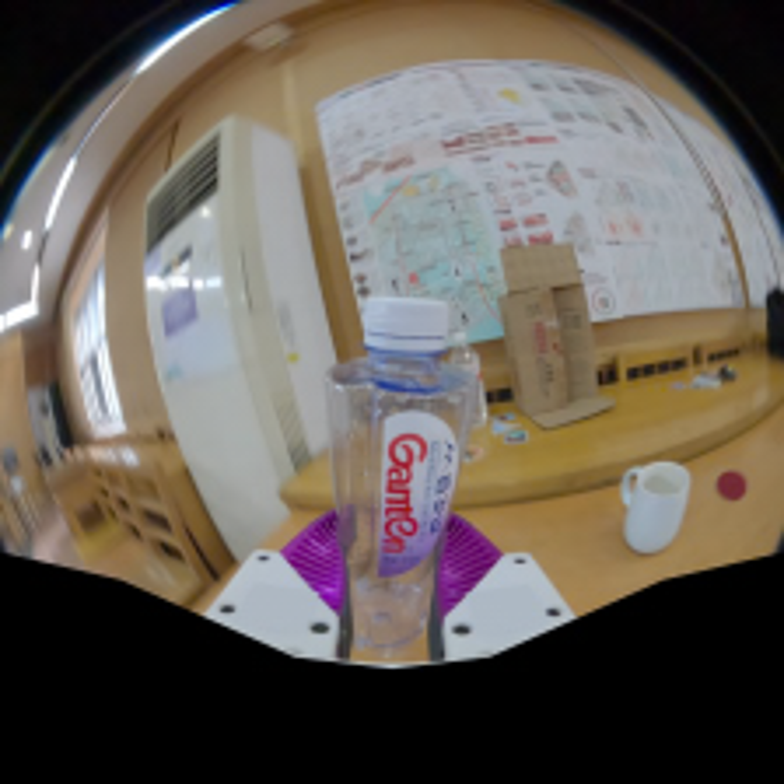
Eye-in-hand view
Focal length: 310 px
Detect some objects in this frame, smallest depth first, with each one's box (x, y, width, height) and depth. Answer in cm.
- brown cardboard box: [500, 245, 112, 182]; 63.6 cm
- white air conditioner: [147, 116, 189, 444]; 66.5 cm

